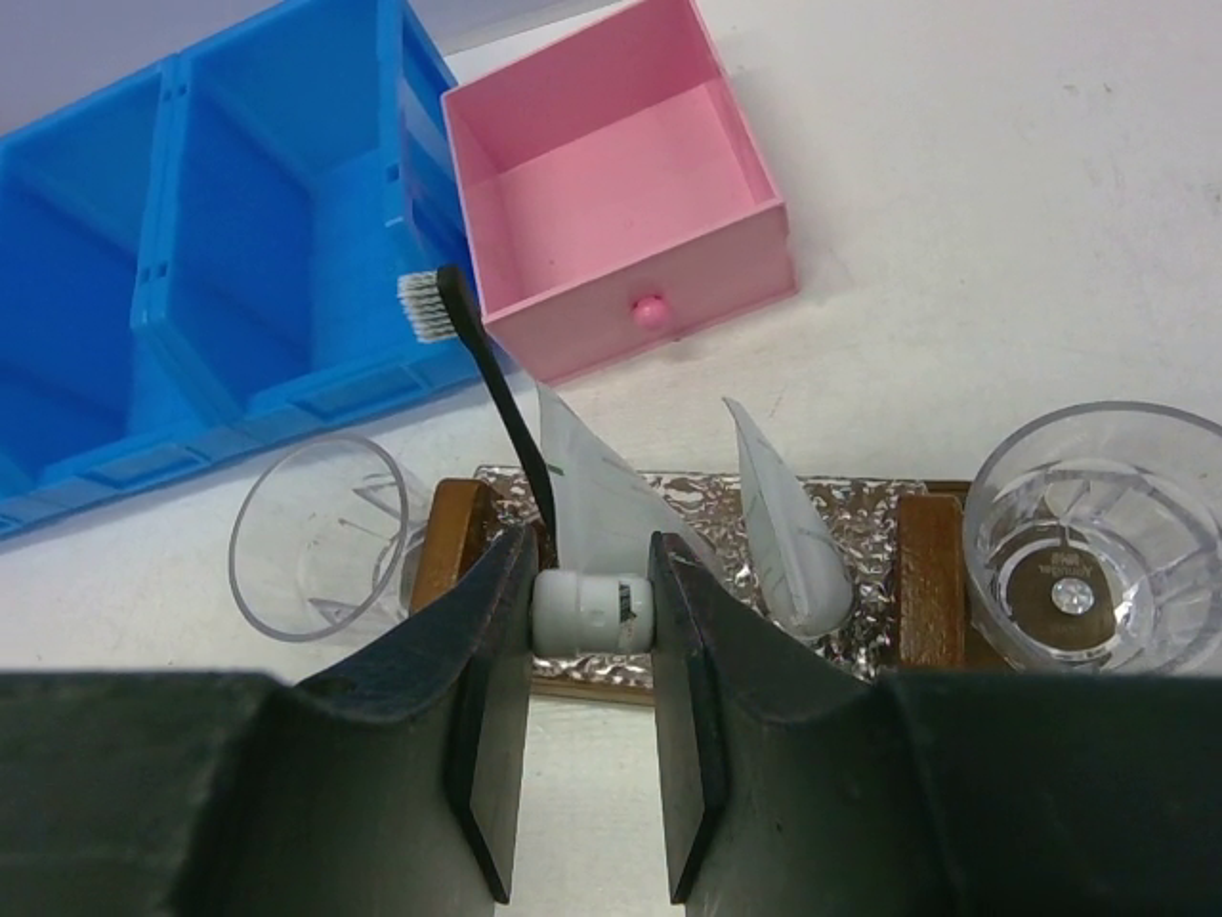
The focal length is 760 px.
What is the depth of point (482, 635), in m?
0.091
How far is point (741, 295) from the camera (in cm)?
38.3
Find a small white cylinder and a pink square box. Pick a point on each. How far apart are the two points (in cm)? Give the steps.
Small white cylinder: pixel (583, 612), depth ≈ 12.7 cm
Pink square box: pixel (625, 209), depth ≈ 44.4 cm
Offset across the image ≈ 17.2 cm
Depth offset = 44.4 - 12.7 = 31.7 cm
Straight-line distance = √(offset across the image² + depth offset²) = √(17.2² + 31.7²) = 36.1 cm
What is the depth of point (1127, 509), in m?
0.256
